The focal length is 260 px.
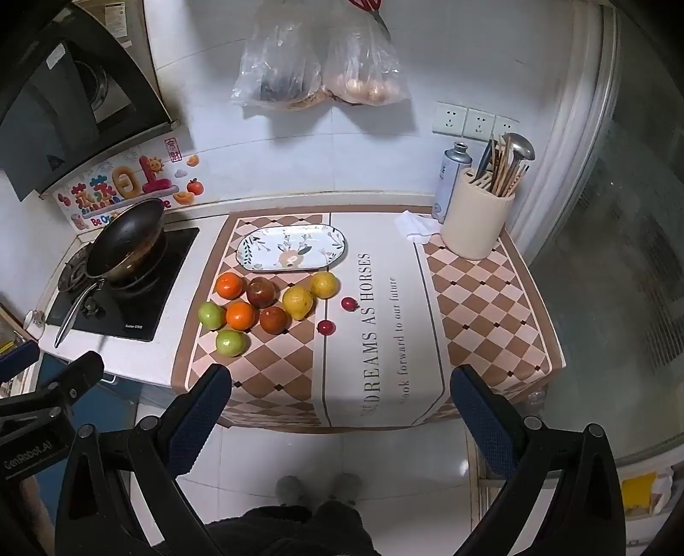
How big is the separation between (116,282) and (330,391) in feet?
2.034

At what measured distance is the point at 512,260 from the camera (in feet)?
2.083

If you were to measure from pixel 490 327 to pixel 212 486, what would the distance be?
132.1cm

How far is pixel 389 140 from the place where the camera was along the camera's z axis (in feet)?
2.003

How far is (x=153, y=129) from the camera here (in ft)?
1.434

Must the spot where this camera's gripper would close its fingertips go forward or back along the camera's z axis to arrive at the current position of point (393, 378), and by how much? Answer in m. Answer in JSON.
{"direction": "forward", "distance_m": 0.335}

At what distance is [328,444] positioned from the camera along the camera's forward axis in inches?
40.81

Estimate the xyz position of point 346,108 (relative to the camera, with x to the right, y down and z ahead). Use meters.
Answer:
(0.016, -0.448, 0.539)

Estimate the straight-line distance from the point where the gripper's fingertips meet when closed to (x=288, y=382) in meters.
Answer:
0.373

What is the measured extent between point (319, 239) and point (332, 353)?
312 millimetres

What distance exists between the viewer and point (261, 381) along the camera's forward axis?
1.523 ft

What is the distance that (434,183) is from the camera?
0.718m

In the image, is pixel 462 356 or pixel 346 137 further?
pixel 346 137

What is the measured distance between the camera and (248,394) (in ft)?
1.476

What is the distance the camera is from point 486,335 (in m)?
0.506

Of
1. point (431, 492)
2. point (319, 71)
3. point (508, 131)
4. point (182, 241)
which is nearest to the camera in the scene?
point (319, 71)

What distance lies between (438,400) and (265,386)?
341 millimetres

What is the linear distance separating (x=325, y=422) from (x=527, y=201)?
822 millimetres

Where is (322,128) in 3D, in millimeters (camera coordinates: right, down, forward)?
(-45, -415, 584)

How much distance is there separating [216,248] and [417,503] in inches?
50.27

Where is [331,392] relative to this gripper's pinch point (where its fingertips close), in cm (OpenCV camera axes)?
(-1.8, 14.7, 32.3)

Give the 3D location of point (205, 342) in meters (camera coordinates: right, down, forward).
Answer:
(-0.292, 0.113, 0.513)

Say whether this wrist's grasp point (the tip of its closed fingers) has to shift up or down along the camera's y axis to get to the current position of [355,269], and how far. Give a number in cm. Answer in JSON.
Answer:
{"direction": "up", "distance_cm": 8.7}

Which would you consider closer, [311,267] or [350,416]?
[350,416]

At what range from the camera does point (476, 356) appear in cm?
48.1

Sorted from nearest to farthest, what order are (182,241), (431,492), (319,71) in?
(319,71) < (182,241) < (431,492)

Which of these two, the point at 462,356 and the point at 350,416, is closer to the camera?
the point at 462,356
